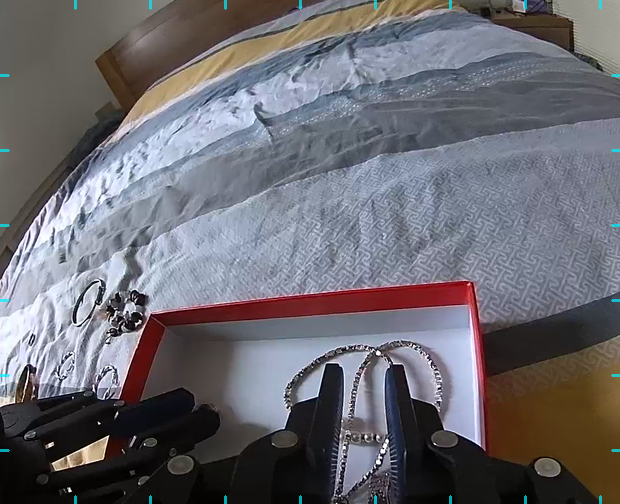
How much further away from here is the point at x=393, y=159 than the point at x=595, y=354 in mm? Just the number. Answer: 163
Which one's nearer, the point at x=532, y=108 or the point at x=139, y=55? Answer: point at x=532, y=108
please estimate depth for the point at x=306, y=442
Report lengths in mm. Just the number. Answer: 75
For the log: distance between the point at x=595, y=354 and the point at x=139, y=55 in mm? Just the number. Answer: 2137
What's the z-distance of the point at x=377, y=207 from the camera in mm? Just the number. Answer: 239
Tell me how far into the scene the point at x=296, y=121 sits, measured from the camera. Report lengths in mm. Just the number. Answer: 447
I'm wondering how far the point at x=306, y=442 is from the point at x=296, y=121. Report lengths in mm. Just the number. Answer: 437
